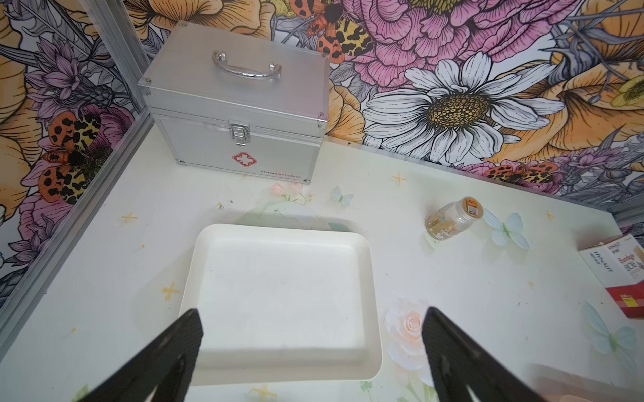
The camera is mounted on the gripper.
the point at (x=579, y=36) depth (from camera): 31.6 cm
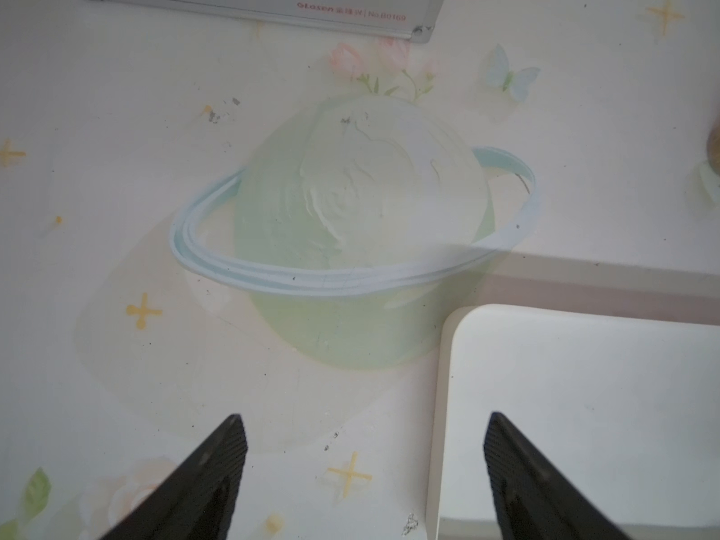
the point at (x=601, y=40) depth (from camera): 23.1 cm
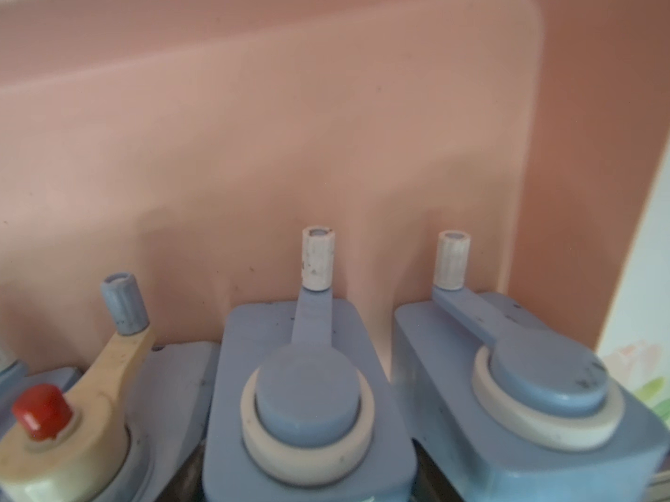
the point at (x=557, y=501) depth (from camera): 8.7 cm
